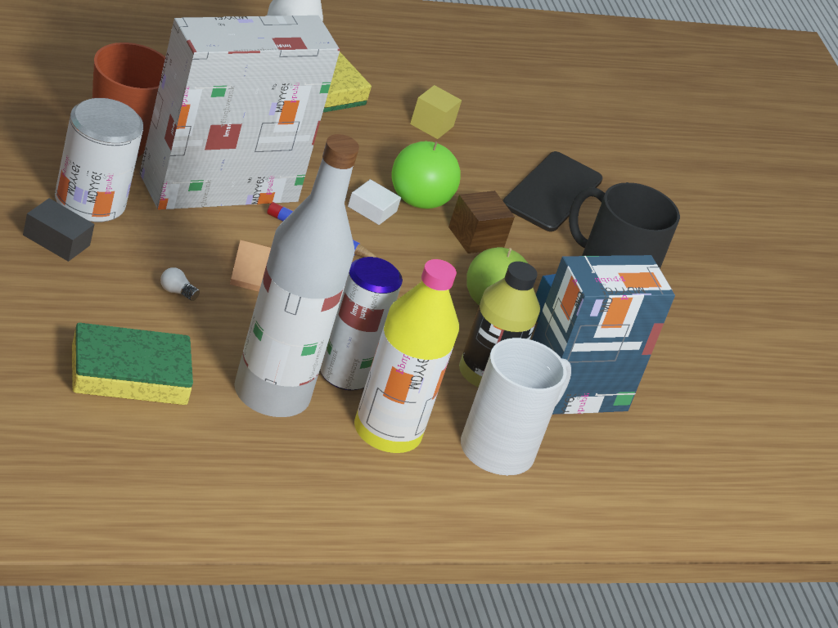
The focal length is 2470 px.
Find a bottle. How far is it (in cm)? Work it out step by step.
Location: (409, 363)
Edges: (378, 344), (446, 366)
Size in pixels = sqrt((446 - 378)^2 + (366 - 344)^2) = 71 px
Physical size: about 6.7 cm
Distance = focal length * physical size / size in pixels = 2470 * 6.7 / 71 = 233.1 cm
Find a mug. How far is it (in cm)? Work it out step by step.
Location: (514, 405)
Edges: (492, 472), (538, 343)
Size in pixels = sqrt((538 - 492)^2 + (472 - 343)^2) = 137 px
Physical size: about 13.2 cm
Distance = focal length * physical size / size in pixels = 2470 * 13.2 / 137 = 238.0 cm
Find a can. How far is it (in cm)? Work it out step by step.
Location: (360, 322)
Edges: (342, 388), (380, 259)
Size in pixels = sqrt((380 - 342)^2 + (388 - 259)^2) = 134 px
Physical size: about 13.8 cm
Distance = focal length * physical size / size in pixels = 2470 * 13.8 / 134 = 254.4 cm
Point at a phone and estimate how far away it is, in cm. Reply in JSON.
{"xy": [551, 190], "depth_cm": 277.5}
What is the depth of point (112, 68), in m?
2.629
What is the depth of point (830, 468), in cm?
252.9
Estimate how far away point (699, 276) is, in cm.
273.3
